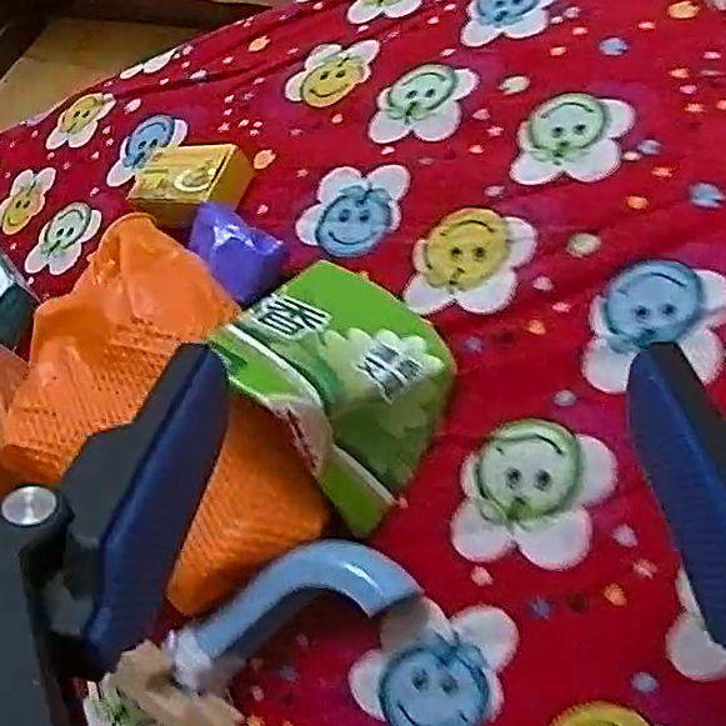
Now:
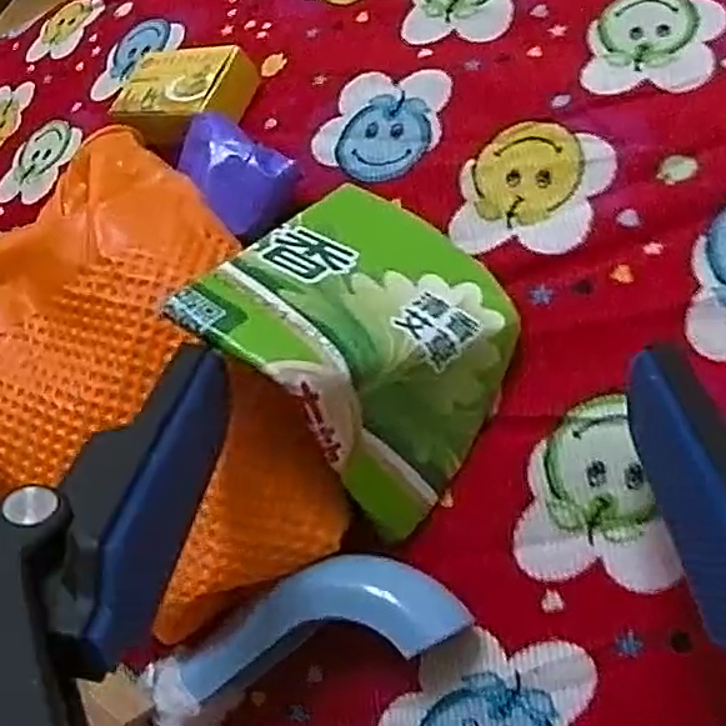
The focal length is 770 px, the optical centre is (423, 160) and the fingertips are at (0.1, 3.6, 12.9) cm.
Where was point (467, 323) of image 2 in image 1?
[412, 366]
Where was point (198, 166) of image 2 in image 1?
[205, 246]
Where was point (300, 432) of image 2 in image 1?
[285, 447]
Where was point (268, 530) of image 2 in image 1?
[263, 520]
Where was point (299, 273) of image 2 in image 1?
[284, 331]
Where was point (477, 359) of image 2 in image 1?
[421, 394]
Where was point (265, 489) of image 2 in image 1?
[259, 489]
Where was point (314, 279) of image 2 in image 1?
[296, 335]
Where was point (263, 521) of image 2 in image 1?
[258, 514]
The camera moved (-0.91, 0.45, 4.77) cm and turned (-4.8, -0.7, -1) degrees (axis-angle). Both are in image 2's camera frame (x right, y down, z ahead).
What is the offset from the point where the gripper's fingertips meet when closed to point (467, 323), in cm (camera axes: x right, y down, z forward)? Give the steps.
In image 1: (412, 366)
Lens distortion: small
Corrected for the turn = (412, 366) rotated by (4.8, 0.7, 1) degrees = (419, 298)
Disparity in x = 419 - 467 = -48 px
Pixels from centre = 419 - 423 = -4 px
Depth = (focal length × move right - pixels from centre × move ahead) / disparity = (770 × (-0.91) - (-4) × 4.77) / (-48) = (-700.7 - (-19.08)) / (-48) = -681.62 / (-48) = 14.2 cm
Right of the camera = (x - centre x) × depth / focal length = (467 - 423) × 14.2 / 770 = 0.8 cm
Down from the camera = (y - centre y) × depth / focal length = (323 - 160) × 14.2 / 770 = 3.0 cm
From the fingertips = (right, down, depth) - fingertips = (0.8, 3.0, 14.2) - (0.1, 3.6, 12.9) = (0.7, -0.6, 1.3) cm
Between the fingers? maybe
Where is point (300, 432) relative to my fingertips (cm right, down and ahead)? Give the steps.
In image 1: (285, 447)
Lens distortion: too large to triangulate
Estimated depth ≈ 13.2 cm
Right of the camera ≈ -2.2 cm
Down from the camera ≈ 4.9 cm
From the fingertips = (right, down, depth) - fingertips = (-2.2, 4.9, 13.2) - (0.1, 3.6, 12.9) = (-2.3, 1.3, 0.3) cm
Between the fingers? maybe
